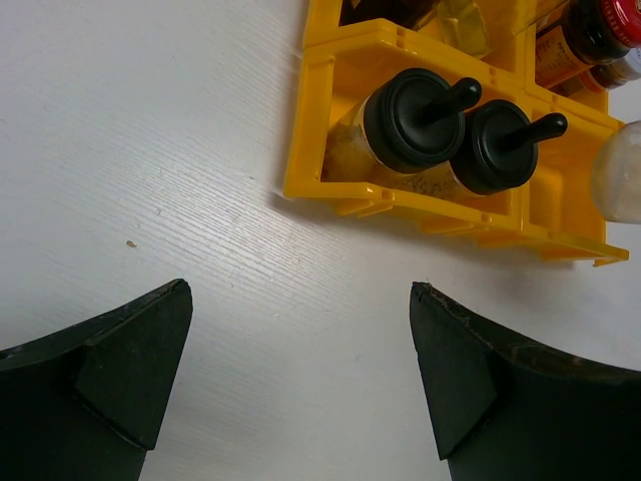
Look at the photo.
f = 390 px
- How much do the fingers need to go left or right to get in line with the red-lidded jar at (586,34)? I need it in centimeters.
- Roughly 21.7 centimeters right.
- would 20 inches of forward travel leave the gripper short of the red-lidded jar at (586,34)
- No
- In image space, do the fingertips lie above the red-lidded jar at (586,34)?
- No.
